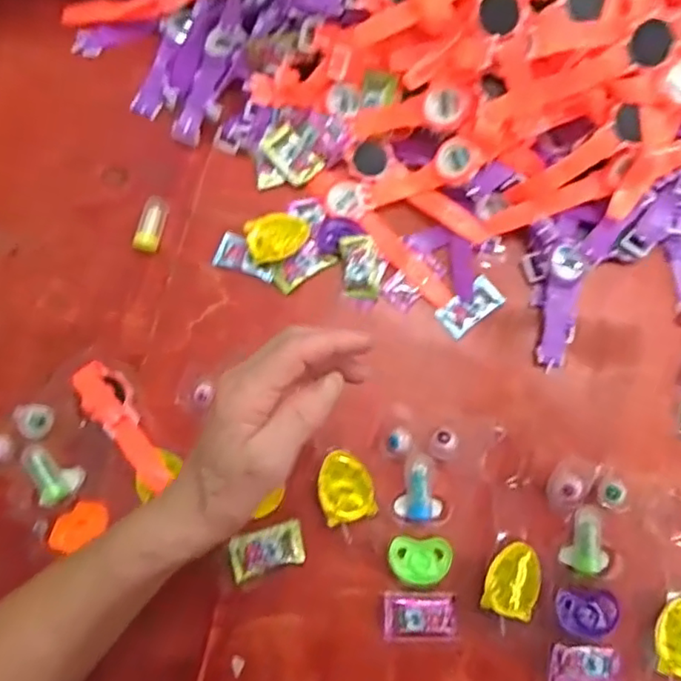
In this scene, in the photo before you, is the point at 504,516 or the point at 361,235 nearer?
the point at 504,516

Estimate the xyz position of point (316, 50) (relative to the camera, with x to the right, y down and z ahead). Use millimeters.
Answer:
(-19, -243, 492)

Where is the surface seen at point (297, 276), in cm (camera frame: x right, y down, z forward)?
(-3.6, -5.5, 50.6)

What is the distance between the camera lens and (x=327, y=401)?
311 mm

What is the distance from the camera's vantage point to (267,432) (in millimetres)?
296

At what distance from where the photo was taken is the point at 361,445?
47.1cm

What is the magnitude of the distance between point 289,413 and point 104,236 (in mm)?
313

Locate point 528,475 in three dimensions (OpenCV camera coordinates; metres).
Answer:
(0.149, 0.106, 0.457)

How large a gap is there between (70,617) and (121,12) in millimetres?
517

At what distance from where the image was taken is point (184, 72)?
0.53m

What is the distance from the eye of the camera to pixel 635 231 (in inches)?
19.19

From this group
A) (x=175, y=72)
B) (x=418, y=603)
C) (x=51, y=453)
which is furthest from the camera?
(x=175, y=72)

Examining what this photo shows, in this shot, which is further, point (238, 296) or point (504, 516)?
point (238, 296)

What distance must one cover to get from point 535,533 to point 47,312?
0.44m

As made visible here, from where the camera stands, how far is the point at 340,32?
490 mm

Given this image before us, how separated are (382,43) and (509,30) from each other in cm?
11.3

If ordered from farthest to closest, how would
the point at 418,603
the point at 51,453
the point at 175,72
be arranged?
the point at 175,72, the point at 51,453, the point at 418,603

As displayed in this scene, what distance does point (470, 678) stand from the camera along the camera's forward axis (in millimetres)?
441

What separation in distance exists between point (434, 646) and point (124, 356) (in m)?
0.34

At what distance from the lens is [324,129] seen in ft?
1.70

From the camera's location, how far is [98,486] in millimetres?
485

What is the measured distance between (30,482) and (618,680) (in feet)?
1.54

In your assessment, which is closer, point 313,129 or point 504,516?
point 504,516
